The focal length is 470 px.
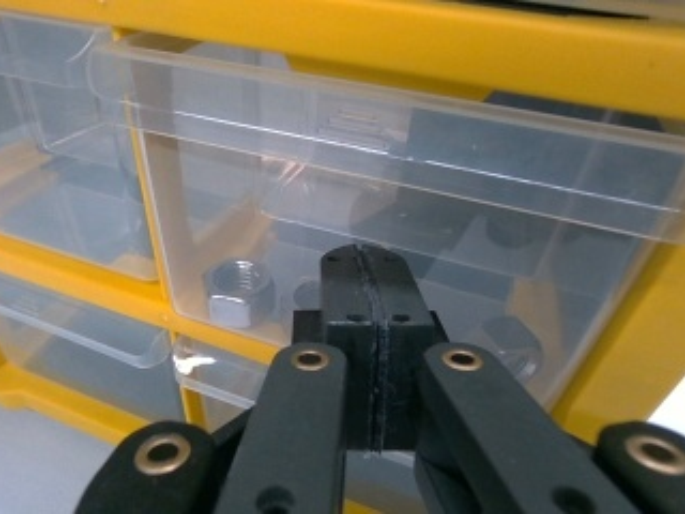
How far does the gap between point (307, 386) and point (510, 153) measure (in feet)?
0.183

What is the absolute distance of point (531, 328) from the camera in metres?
0.095

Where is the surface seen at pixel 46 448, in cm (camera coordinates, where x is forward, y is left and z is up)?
(22.7, 15.0, -9.7)

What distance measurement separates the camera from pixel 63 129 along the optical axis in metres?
0.130

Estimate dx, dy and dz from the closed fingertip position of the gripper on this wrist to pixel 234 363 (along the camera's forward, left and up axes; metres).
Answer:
(0.038, 0.039, -0.028)

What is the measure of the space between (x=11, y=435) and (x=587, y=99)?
0.939 feet

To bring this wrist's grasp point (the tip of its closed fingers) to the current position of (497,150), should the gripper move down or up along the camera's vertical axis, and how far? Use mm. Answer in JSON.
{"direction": "up", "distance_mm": 26}

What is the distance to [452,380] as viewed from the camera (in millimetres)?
66

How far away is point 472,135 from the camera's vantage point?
0.087 meters

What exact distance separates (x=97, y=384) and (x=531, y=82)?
0.731 ft

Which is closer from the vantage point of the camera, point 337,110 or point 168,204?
point 337,110

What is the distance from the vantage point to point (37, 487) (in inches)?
8.35

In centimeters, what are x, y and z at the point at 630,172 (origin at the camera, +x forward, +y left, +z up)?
(8.1, -4.9, 1.4)

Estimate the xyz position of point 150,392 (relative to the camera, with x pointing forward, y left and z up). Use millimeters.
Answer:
(204, 86, -61)

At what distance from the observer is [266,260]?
0.117 metres

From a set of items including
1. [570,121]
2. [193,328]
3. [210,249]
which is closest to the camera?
[570,121]

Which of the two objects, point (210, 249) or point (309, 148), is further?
point (210, 249)

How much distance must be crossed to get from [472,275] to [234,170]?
0.061 m

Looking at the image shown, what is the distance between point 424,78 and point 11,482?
0.255 meters

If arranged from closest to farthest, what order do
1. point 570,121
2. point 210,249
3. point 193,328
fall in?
point 570,121
point 210,249
point 193,328

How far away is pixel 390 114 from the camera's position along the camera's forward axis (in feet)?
0.293

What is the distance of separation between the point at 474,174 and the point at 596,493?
2.16 inches

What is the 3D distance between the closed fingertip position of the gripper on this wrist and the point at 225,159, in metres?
0.046

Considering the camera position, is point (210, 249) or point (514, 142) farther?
point (210, 249)

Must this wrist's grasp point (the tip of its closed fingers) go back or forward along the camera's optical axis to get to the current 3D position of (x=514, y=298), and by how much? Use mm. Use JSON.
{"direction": "back", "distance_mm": 20}

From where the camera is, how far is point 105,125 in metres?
0.124

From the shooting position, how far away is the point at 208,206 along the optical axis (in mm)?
127
